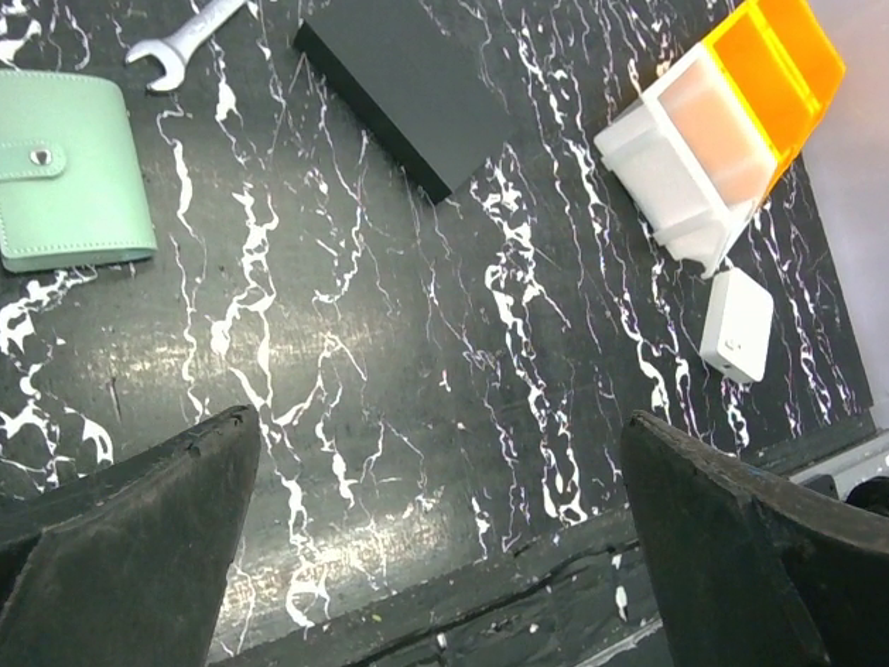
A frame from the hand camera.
Prompt: If I push the wrench @ (173, 48) from its right side, will it move toward the centre or away from the centre of the photo?
Response: Away from the centre.

Prompt: To move the card holder @ (55, 151) closer to the middle of the picture, which way would it have to go, right or left?
Response: Right.

